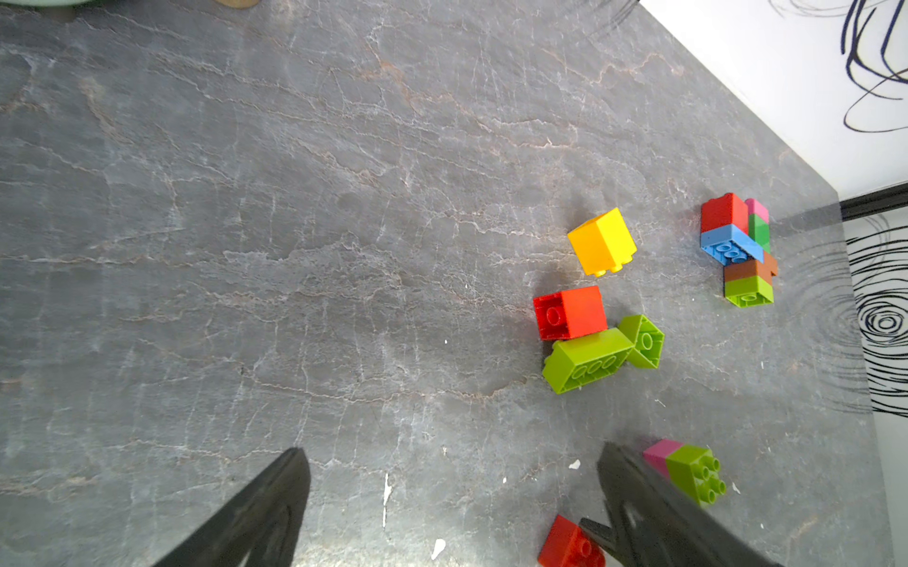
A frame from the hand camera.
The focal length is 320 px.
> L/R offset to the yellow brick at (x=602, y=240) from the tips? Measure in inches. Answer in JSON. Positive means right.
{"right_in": 4.8}
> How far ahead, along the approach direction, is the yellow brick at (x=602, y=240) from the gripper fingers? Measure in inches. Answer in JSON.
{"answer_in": 7.1}
